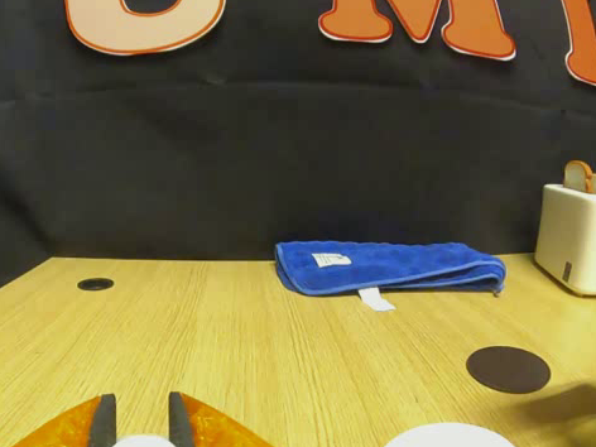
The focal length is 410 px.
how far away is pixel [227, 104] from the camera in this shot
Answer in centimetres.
Estimated at 62.8 centimetres.
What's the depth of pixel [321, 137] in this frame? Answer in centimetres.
Around 65.4 centimetres.
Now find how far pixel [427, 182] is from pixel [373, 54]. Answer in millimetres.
Approximately 248 millimetres.
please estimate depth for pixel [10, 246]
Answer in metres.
Somewhere near 0.621 metres.
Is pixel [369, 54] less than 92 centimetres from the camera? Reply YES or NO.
YES
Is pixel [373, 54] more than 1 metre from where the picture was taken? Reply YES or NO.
NO
